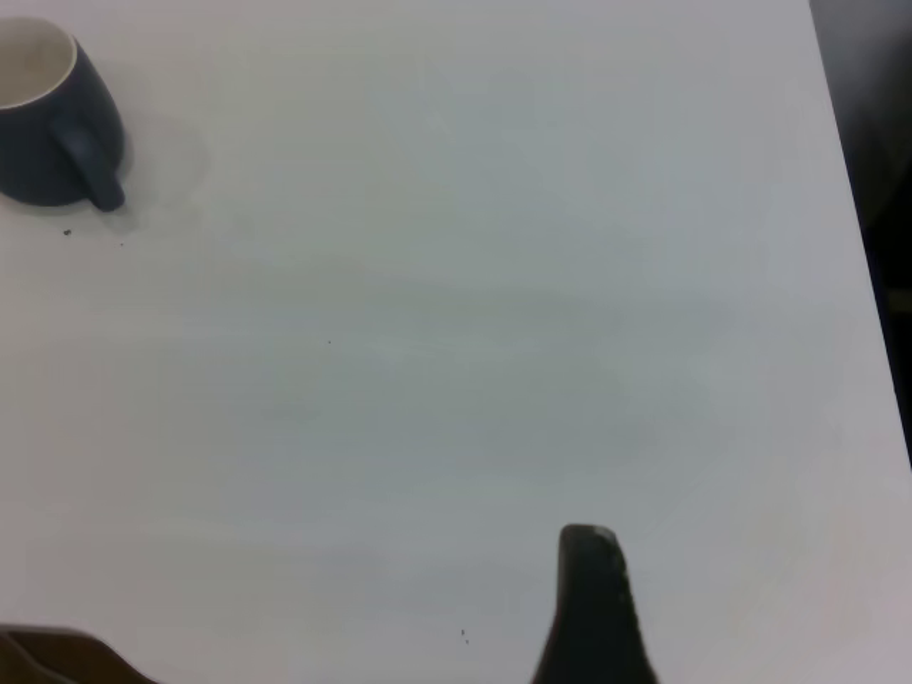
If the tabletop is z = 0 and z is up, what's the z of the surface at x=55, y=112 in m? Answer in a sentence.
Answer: Measured up from the tabletop, the surface at x=55, y=112 is at 0.081 m.
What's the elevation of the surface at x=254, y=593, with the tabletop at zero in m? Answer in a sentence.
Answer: Measured up from the tabletop, the surface at x=254, y=593 is at 0.000 m.
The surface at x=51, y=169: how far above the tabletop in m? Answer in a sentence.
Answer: Relative to the tabletop, the height of the surface at x=51, y=169 is 0.043 m.
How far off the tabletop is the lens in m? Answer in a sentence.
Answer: The camera is 0.457 m above the tabletop.
